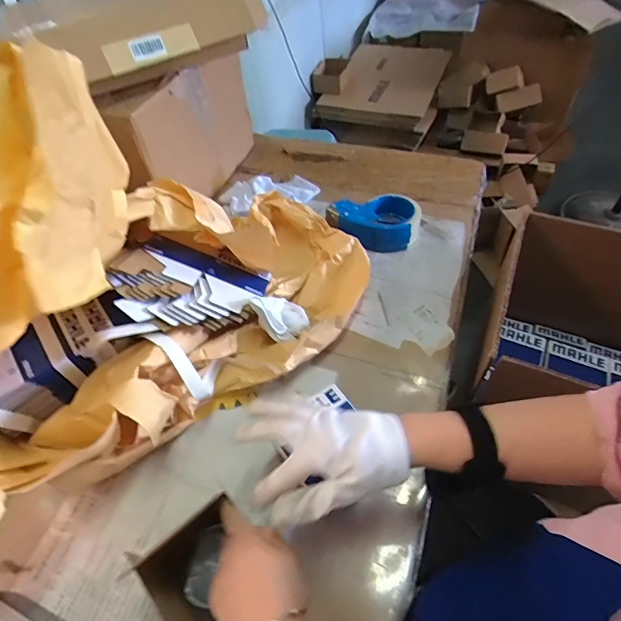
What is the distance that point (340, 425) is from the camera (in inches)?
15.33

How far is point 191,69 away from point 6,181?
42.8cm

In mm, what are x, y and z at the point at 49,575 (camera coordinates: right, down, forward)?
(-306, 311, 493)

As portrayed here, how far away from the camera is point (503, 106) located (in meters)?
1.857

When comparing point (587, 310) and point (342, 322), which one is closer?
point (342, 322)

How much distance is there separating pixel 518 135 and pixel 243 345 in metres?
1.710

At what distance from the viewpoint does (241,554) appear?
361 millimetres

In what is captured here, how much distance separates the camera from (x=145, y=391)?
481mm

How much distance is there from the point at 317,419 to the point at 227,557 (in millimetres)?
140

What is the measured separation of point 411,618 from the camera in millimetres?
445

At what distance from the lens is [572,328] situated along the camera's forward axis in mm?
847

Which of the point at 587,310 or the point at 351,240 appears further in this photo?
the point at 587,310

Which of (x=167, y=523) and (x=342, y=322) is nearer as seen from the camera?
(x=167, y=523)

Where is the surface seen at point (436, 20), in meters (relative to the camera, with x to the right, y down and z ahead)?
(0.563, -1.297, 1.879)

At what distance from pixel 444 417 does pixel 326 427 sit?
0.349 ft

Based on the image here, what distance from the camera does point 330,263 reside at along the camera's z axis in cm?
68.8

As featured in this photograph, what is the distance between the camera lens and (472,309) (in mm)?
1492

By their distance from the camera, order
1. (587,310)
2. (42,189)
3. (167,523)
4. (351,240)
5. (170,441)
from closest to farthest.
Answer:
(42,189)
(167,523)
(170,441)
(351,240)
(587,310)

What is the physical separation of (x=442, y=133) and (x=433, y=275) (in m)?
1.394

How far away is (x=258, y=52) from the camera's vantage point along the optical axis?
4.400ft

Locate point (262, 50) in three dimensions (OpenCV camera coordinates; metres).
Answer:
(-0.153, -0.827, 1.333)

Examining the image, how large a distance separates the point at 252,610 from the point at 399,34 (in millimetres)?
2248

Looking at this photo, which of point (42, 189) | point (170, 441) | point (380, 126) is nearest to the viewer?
point (42, 189)
